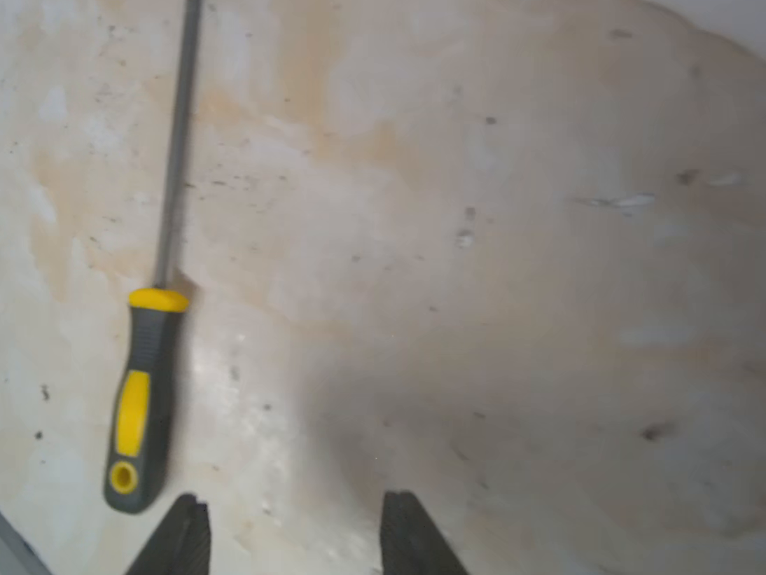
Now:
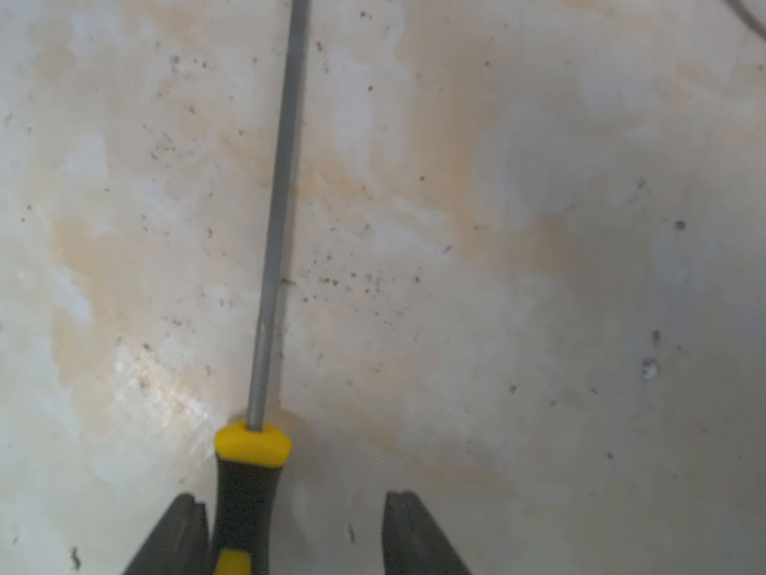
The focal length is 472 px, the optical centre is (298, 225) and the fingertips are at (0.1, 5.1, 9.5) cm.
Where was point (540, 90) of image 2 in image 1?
[377, 23]
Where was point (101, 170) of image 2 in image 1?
[62, 113]
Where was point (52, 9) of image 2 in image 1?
[29, 0]
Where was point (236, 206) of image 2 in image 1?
[153, 132]
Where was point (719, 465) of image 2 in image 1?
[524, 314]
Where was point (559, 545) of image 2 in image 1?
[392, 381]
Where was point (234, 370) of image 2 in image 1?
[150, 252]
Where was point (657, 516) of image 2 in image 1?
[472, 357]
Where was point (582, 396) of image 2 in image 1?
[410, 262]
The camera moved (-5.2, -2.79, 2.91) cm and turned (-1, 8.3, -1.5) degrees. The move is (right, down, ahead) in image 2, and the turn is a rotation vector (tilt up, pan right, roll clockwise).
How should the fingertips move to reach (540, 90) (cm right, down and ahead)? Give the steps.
In image 1: (377, 23)
Lens distortion: small
Corrected for the turn = (377, 23) rotated by (1, -8.3, 1.5) degrees = (314, 17)
Parallax in x = 314 − 540 = -226 px
Pixels from centre = 314 − 298 = 16 px
Depth = (focal length × move right − pixels from centre × move ahead) ÷ parallax = (472 × (-5.2) − 16 × 2.91) ÷ (-226) = (-2454.4 − 46.56) ÷ (-226) = -2500.96 ÷ (-226) = 11.1 cm
Right of the camera ≈ 5.7 cm
Down from the camera ≈ -3.0 cm
Offset = (right, down, depth) − fingertips = (5.7, -3.0, 11.1) − (0.1, 5.1, 9.5) = (5.6, -8.1, 1.6) cm
Is that point where the fingertips would close? no
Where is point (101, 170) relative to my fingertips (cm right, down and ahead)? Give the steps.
In image 1: (62, 113)
Lens distortion: small
Corrected for the turn = (62, 113) rotated by (1, -8.3, 1.5) degrees = (-29, 86)
Parallax in x = -29 − 101 = -130 px
Pixels from centre = -29 − 298 = -327 px
Depth = (focal length × move right − pixels from centre × move ahead) ÷ parallax = (472 × (-5.2) − (-327) × 2.91) ÷ (-130) = (-2454.4 − (-951.57)) ÷ (-130) = -1502.83 ÷ (-130) = 11.6 cm
Right of the camera = (x − centre x) × depth ÷ focal length = (101 − 298) × 11.6 ÷ 472 = -4.8 cm
Down from the camera = (y − centre y) × depth ÷ focal length = (170 − 225) × 11.6 ÷ 472 = -1.4 cm
Offset = (right, down, depth) − fingertips = (-4.8, -1.4, 11.6) − (0.1, 5.1, 9.5) = (-4.9, -6.5, 2.1) cm
Is that point where the fingertips would close? no
